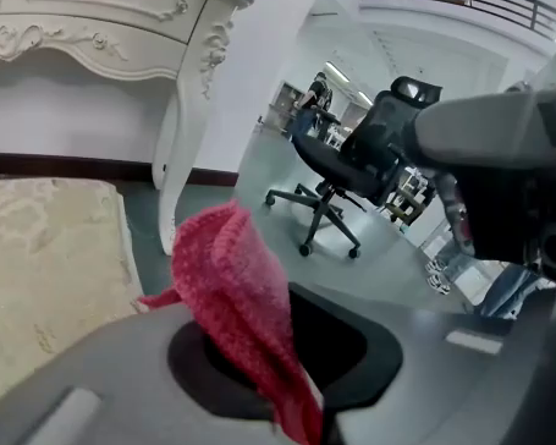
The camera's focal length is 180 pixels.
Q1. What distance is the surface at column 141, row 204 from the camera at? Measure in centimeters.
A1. Close to 68.1 cm.

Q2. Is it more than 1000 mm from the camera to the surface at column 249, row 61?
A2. no

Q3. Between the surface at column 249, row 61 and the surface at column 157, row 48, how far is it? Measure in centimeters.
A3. About 60.7 cm.

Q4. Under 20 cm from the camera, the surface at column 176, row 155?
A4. no

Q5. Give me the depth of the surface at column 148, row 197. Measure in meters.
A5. About 0.729 m.

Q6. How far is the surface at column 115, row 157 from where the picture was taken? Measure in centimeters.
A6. It's 62.0 cm away.

